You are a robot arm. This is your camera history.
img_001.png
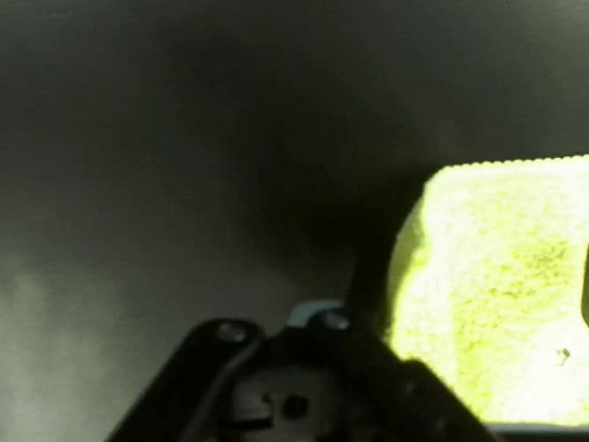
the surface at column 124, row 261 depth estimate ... 15.9cm
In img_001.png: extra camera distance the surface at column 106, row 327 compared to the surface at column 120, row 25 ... 2.4cm
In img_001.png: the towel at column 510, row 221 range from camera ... 16.4cm
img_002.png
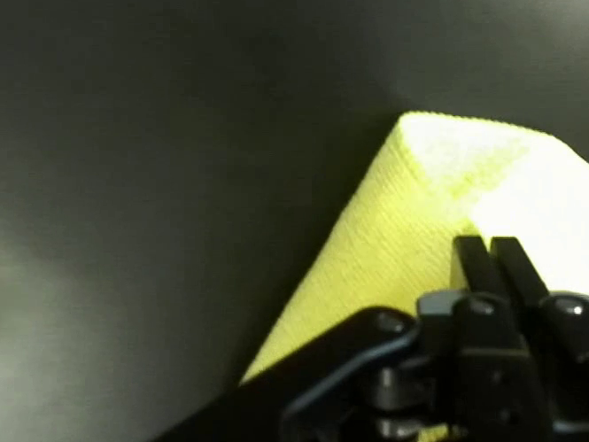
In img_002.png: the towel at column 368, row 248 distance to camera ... 19.1cm
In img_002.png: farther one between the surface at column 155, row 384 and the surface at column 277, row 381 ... The surface at column 155, row 384
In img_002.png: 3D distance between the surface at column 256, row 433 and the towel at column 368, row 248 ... 10.2cm
